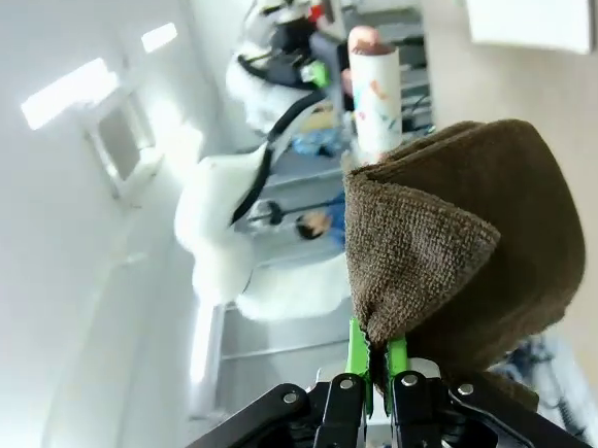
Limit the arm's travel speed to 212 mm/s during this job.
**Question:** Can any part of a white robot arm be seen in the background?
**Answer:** Yes, it can.

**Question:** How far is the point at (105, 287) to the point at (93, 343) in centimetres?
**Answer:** 38

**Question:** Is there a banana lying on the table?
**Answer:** No, there isn't.

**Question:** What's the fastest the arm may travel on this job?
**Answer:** The arm may travel at up to 212 mm/s.

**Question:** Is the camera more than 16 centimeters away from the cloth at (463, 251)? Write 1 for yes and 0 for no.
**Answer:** 0

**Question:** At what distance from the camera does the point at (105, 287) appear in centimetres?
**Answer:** 211

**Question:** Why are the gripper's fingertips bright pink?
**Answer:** They're bright green, not pink.

